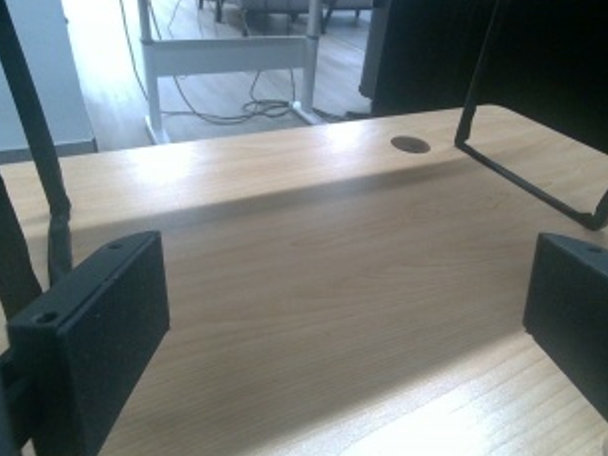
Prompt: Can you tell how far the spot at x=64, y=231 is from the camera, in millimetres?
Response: Maybe 293 mm.

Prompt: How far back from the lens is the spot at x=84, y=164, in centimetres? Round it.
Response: The spot at x=84, y=164 sits about 38 cm away.

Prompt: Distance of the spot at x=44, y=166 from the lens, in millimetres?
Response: Around 284 mm.

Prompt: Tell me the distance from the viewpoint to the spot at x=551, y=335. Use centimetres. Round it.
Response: The camera is 9 cm from the spot at x=551, y=335.

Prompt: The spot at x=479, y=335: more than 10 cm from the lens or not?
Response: Yes

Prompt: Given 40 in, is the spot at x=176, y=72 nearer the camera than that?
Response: No

